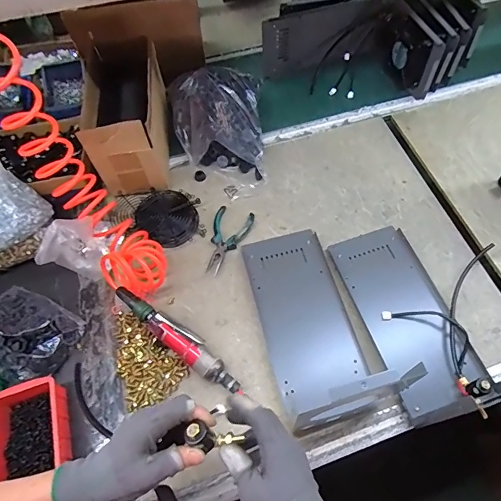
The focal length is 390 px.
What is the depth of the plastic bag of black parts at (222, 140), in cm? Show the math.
Opposite edges: (230, 68), (230, 198)
True size across the line of sight ≈ 27.9 cm
Size in the image = 198 - 68 = 130 px
Depth = focal length × true size / size in the image = 390 × 27.9 / 130 = 83.7 cm
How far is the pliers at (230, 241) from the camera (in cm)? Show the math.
Opposite edges: (224, 205), (208, 271)
True size across the line of sight ≈ 13.1 cm
Size in the image = √((224 - 208)² + (271 - 205)²) = 68 px
Depth = focal length × true size / size in the image = 390 × 13.1 / 68 = 75.1 cm
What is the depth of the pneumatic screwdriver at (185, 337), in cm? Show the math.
Opposite edges: (119, 286), (243, 394)
True size across the line of sight ≈ 27.9 cm
Size in the image = √((243 - 119)² + (394 - 286)²) = 164 px
Depth = focal length × true size / size in the image = 390 × 27.9 / 164 = 66.3 cm
